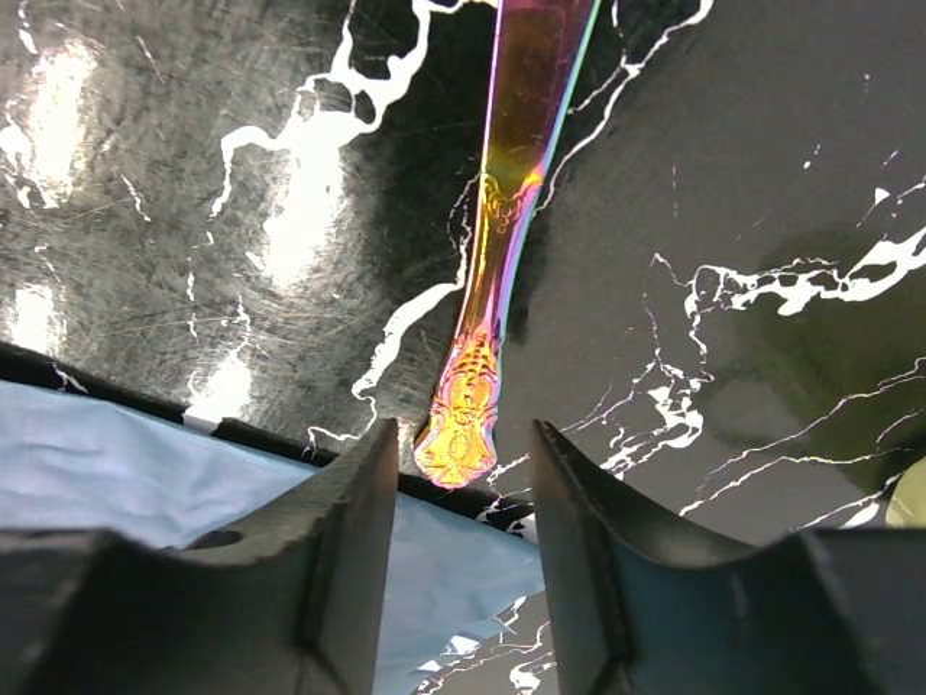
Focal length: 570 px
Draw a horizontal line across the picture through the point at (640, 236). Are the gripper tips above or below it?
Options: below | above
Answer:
below
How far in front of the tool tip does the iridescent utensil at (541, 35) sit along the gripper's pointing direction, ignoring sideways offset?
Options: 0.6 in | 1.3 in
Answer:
1.3 in
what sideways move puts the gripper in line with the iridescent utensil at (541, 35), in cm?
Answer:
Right 1.6 cm.
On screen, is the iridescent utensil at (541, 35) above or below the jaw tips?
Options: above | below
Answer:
above
